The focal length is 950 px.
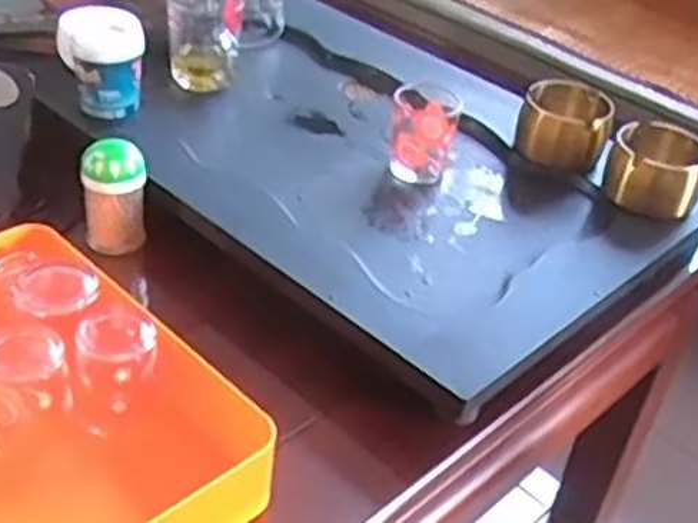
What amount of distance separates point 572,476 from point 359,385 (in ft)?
1.36

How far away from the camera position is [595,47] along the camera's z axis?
1471 millimetres

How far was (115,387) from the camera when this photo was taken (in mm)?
586

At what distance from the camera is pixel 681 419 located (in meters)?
1.41

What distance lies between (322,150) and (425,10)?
2.678ft

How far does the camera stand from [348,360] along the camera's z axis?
0.71m

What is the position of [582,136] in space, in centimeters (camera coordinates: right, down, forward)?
(19.6, -10.5, 80.7)

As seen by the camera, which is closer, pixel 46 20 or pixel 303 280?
pixel 303 280

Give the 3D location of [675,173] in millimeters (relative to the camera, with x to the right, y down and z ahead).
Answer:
(255, -69, 753)

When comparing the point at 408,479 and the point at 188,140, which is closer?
the point at 408,479

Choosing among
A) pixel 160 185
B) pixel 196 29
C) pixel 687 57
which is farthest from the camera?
pixel 687 57

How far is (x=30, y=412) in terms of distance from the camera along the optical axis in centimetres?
56.5

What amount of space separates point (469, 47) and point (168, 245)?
0.86 meters

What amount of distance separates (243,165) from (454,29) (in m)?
0.84

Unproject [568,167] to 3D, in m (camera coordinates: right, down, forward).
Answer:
(0.188, -0.080, 0.826)

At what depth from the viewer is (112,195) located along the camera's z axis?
2.397 ft

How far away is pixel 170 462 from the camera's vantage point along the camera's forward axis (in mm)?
580

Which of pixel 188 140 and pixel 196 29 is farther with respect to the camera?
pixel 196 29

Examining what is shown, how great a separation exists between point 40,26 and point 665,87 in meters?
0.88

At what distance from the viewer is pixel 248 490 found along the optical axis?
1.803ft

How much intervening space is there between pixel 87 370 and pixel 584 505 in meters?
0.64

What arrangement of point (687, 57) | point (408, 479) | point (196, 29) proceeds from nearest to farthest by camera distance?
point (408, 479) < point (196, 29) < point (687, 57)

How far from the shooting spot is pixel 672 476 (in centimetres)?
138.0
